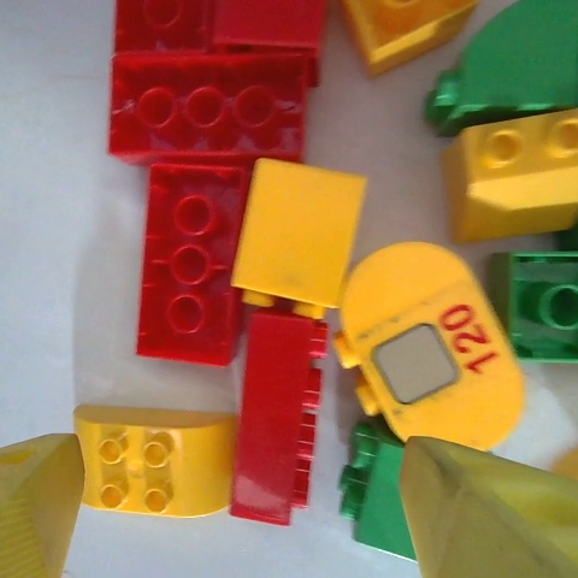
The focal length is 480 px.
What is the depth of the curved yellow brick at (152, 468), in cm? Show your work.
True size ≈ 3.5 cm
Opposite edges: (150, 514), (156, 410)
Size in the image = √((156 − 150)² + (514 − 410)²) = 104 px
Distance = focal length × true size / size in the image = 480 × 3.5 / 104 = 16.2 cm
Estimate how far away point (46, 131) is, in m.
0.18
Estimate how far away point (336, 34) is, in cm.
16.2
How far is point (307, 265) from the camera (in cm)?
13.7
